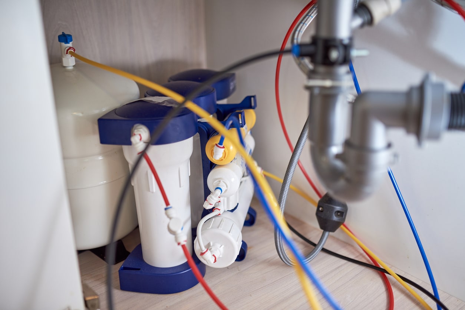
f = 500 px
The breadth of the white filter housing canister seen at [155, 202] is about 104 millimetres.
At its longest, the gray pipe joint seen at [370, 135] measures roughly 209 millimetres.
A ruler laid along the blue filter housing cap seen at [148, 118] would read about 176 millimetres.
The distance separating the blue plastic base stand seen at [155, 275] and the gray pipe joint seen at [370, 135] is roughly 520 millimetres.
